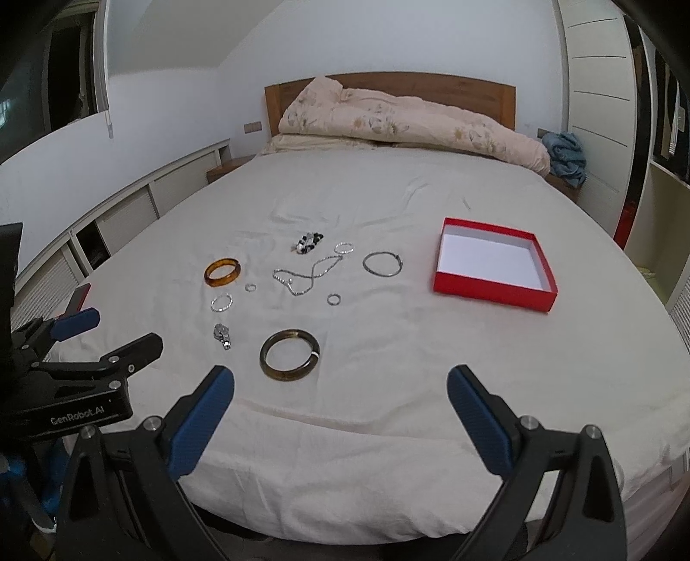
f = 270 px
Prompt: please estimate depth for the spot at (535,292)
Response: 12.2 in

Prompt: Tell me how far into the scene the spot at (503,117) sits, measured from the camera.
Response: 51.2 in

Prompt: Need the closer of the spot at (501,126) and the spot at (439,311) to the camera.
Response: the spot at (439,311)

